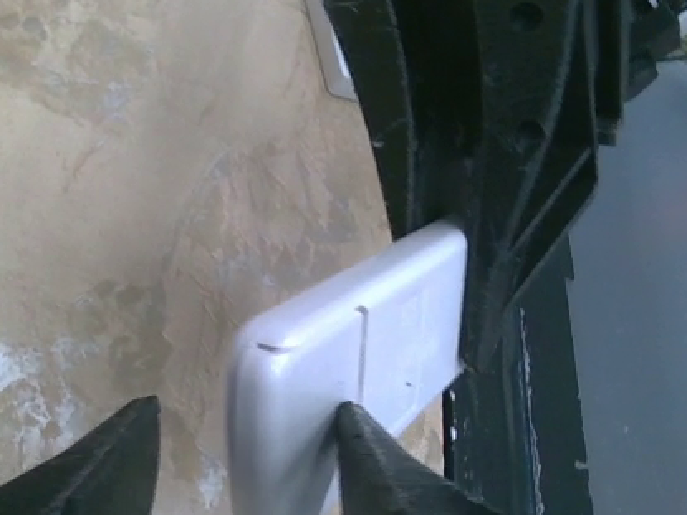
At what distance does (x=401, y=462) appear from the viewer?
0.105m

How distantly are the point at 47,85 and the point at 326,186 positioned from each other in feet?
0.556

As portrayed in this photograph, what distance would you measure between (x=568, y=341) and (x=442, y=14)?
0.334 meters

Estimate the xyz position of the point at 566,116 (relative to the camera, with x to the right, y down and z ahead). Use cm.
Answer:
(6.5, -4.1, 20.1)

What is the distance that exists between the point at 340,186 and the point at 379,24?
0.236m

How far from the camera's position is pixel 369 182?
43.3 cm

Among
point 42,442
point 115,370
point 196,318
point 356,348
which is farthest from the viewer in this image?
point 196,318

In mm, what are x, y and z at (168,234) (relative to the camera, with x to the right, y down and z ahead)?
(-90, -12, 326)

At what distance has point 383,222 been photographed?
42.4cm

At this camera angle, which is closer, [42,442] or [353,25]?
[353,25]

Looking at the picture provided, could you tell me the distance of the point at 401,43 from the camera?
0.604 feet

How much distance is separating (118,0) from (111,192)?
0.433 feet

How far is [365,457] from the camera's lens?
4.24 inches

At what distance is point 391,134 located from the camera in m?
0.200

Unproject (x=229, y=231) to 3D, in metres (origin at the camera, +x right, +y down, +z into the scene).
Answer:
(-0.062, -0.014, 0.349)

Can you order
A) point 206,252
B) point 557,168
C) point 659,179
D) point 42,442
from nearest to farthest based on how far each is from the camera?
point 557,168, point 42,442, point 206,252, point 659,179

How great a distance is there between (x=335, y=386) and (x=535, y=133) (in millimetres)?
91

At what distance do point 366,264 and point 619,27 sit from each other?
100 mm

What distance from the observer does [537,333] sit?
451 millimetres

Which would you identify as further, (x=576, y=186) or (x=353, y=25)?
(x=576, y=186)

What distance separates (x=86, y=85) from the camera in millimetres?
337

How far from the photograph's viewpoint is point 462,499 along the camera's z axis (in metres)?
0.092

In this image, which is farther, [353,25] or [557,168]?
[557,168]
